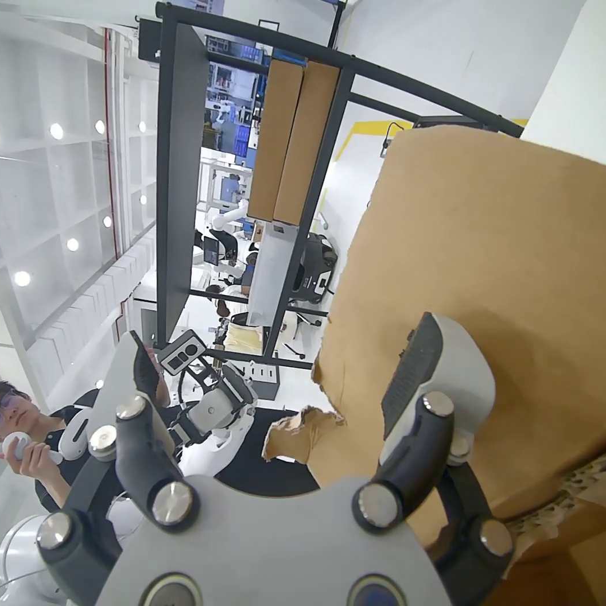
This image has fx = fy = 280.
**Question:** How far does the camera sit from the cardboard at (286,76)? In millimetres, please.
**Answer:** 515 mm or so.

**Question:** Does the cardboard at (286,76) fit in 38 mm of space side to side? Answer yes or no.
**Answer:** no

